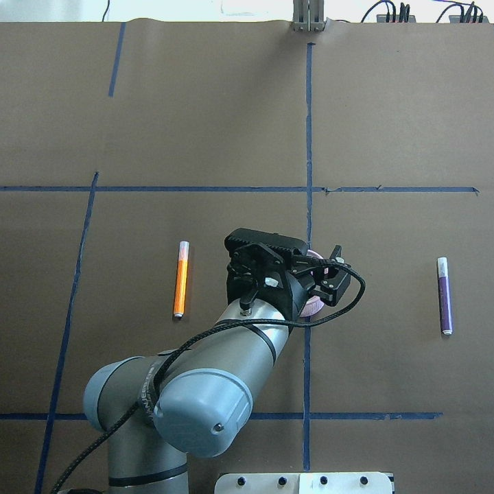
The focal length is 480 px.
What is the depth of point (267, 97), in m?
0.97
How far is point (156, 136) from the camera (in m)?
0.93
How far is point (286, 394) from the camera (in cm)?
76.5
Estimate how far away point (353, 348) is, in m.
0.79
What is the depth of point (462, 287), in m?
0.83
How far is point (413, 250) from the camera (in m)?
0.85
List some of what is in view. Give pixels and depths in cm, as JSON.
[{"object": "orange highlighter pen", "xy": [179, 306], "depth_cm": 80.9}, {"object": "aluminium frame post", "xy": [308, 15], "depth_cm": 99.2}, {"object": "purple highlighter pen", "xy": [442, 266], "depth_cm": 84.1}]
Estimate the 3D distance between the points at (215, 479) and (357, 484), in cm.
21.2
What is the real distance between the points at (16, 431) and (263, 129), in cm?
65.9
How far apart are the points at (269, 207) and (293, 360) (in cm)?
28.1
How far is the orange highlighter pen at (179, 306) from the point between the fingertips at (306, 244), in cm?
27.6
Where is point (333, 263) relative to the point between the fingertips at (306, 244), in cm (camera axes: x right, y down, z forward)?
3.7, 2.4, -5.5
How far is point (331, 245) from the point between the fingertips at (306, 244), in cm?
18.8
